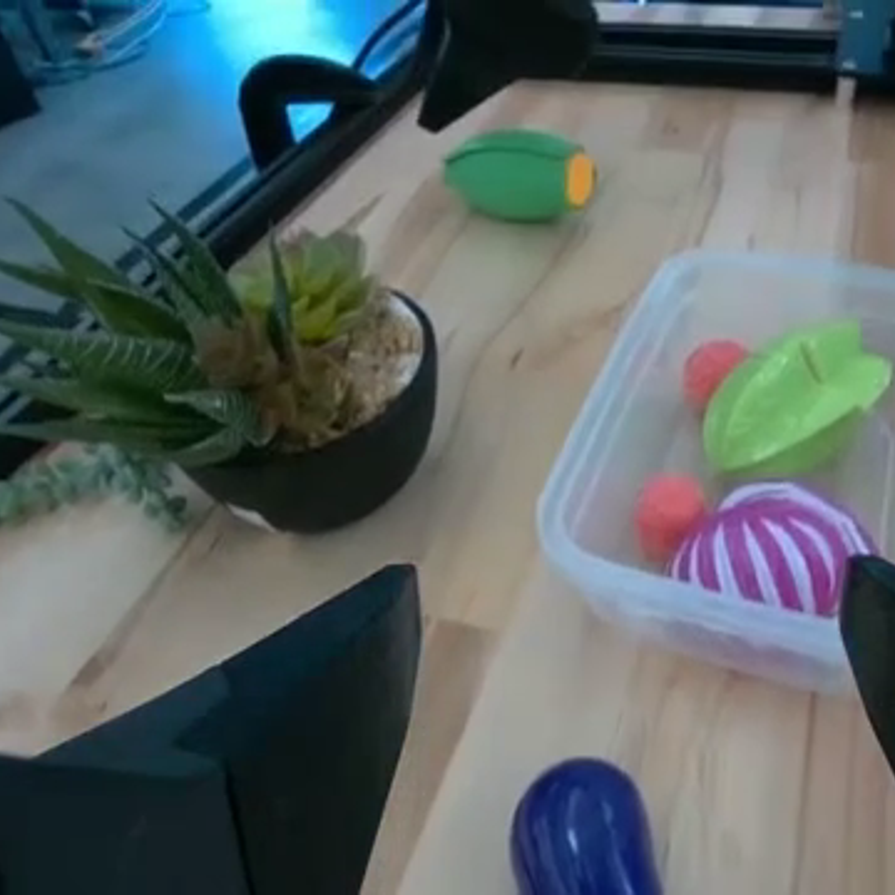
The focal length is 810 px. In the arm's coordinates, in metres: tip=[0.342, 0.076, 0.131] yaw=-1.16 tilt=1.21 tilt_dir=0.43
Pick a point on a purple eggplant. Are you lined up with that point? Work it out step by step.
Purple eggplant: at (580, 821)
Where the gripper would land, going straight down: below the picture
Error right in the picture ≈ -0.008 m
Error up in the picture ≈ 0.019 m
Picture right, in the arm's axes = (cos(yaw), sin(yaw)) = (cos(-1.16), sin(-1.16)) = (0.399, -0.917)
Picture up, in the arm's axes = (-sin(yaw), cos(yaw)) = (0.917, 0.399)
Move = error right × picture right + error up × picture up = -0.008 × (0.399, -0.917) + 0.019 × (0.917, 0.399) = (0.014, 0.015) m
Target = tip + move = (0.342, 0.076) + (0.014, 0.015) = (0.356, 0.091) m
Distance to move = √(0.014² + 0.015²) = 0.021 m
Lined up (within 0.02 m)? 0.021 ≥ 0.02, so no
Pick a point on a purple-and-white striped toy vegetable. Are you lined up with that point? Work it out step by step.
Purple-and-white striped toy vegetable: at (769, 550)
Where the gripper would land, going straight down: below the picture
Error right in the picture ≈ 0.048 m
Error up in the picture ≈ 0.087 m
Picture right, in the arm's axes = (cos(yaw), sin(yaw)) = (cos(-1.16), sin(-1.16)) = (0.399, -0.917)
Picture up, in the arm's axes = (-sin(yaw), cos(yaw)) = (0.917, 0.399)
Move = error right × picture right + error up × picture up = 0.048 × (0.399, -0.917) + 0.087 × (0.917, 0.399) = (0.099, -0.009) m
Target = tip + move = (0.342, 0.076) + (0.099, -0.009) = (0.441, 0.067) m
Distance to move = √(0.099² + (-0.009)²) = 0.099 m
Lined up (within 0.02 m)? 0.099 ≥ 0.02, so no
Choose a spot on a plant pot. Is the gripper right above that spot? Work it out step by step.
Plant pot: at (304, 493)
Where the gripper would land, going straight down: below the picture
Error right in the picture ≈ -0.097 m
Error up in the picture ≈ 0.124 m
Picture right, in the arm's axes = (cos(yaw), sin(yaw)) = (cos(-1.16), sin(-1.16)) = (0.399, -0.917)
Picture up, in the arm's axes = (-sin(yaw), cos(yaw)) = (0.917, 0.399)
Move = error right × picture right + error up × picture up = -0.097 × (0.399, -0.917) + 0.124 × (0.917, 0.399) = (0.075, 0.138) m
Target = tip + move = (0.342, 0.076) + (0.075, 0.138) = (0.417, 0.214) m
Distance to move = √(0.075² + 0.138²) = 0.157 m
Lined up (within 0.02 m)? 0.157 ≥ 0.02, so no
